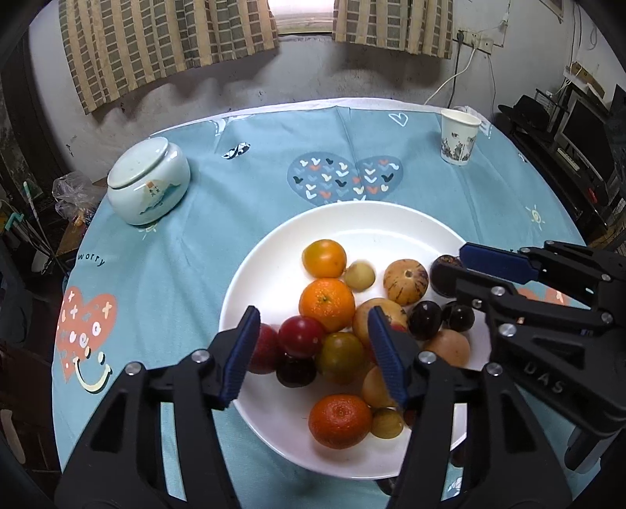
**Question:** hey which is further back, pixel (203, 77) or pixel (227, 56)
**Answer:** Pixel (203, 77)

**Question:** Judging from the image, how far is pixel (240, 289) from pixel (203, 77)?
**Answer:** 93.1 centimeters

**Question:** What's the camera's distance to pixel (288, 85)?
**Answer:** 79.0 centimeters

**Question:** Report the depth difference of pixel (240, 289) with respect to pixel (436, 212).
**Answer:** -7.8 centimeters

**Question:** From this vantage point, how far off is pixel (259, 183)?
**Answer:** 31.4 centimeters

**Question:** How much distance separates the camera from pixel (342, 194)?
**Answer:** 30.2 centimeters

